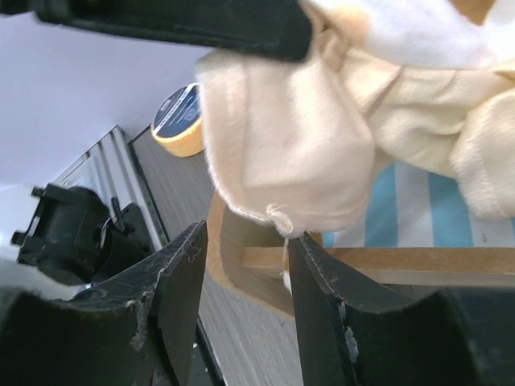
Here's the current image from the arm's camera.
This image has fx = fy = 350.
Prompt: What's the lateral misalignment of the white strip near column 413, row 199 relative to the jaws?
1. 10 centimetres right 2. 10 centimetres left
Response: 1.

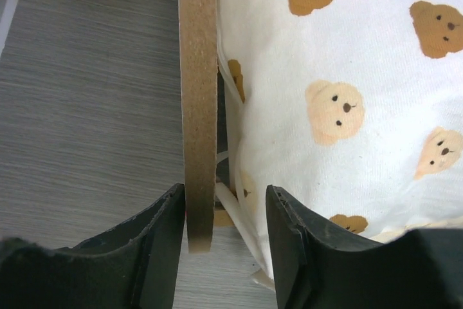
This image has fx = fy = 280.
Prompt: What's the lateral misalignment of the cream bear-print ruffled cushion near column 366, row 85 relative to the jaws?
1. 8 centimetres right 2. 8 centimetres left
Response: 1.

